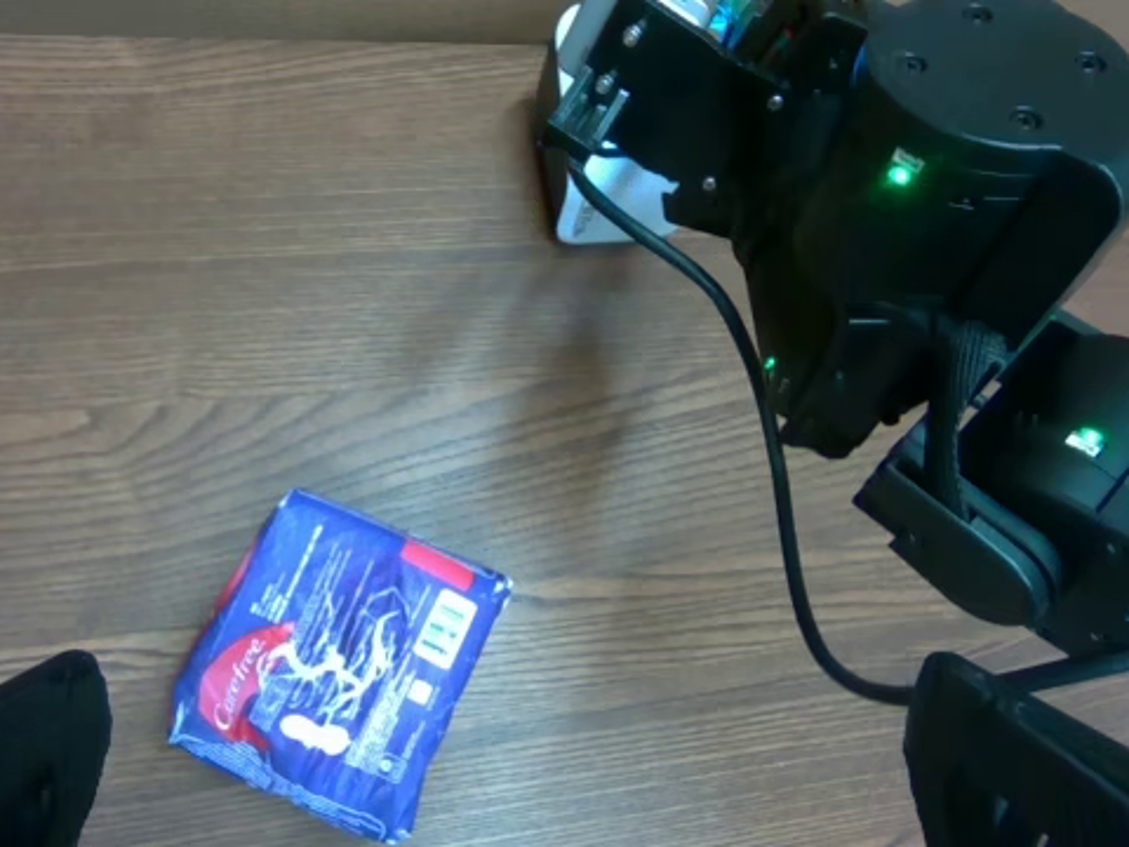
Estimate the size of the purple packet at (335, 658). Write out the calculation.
Actual size ≈ 12.4 cm
Edge pixels: (278, 793), (391, 529)
Size in the image = √((391 - 278)² + (793 - 529)²) = 287 px
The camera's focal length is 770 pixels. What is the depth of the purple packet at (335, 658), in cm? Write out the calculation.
Distance from the camera = focal length · actual size / size in the image = 770 · 12.4 / 287 = 33.3 cm
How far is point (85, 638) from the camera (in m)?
0.382
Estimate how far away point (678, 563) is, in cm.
44.9
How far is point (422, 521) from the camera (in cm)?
42.9
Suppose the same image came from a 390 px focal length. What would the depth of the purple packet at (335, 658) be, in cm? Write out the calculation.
Distance from the camera = focal length · actual size / size in the image = 390 · 12.4 / 287 = 16.9 cm
